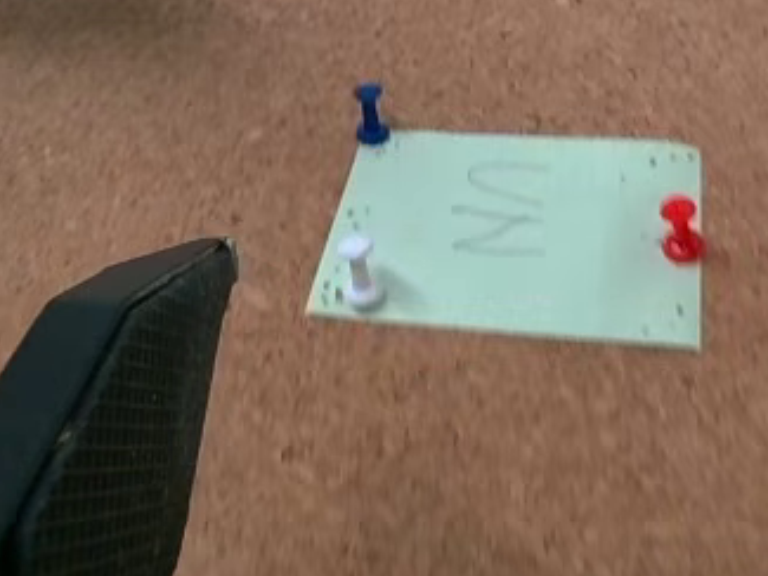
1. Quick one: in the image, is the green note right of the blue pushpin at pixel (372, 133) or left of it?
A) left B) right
B
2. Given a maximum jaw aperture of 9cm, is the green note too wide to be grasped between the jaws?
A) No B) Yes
A
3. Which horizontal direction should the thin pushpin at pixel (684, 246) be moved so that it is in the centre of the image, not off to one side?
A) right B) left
B
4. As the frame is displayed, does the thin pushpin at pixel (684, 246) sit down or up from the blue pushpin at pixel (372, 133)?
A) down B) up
A
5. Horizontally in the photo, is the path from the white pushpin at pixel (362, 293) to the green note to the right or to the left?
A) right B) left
A
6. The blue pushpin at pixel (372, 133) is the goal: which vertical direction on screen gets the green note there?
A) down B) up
B
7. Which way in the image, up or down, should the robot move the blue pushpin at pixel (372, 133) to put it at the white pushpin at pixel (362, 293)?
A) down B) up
A
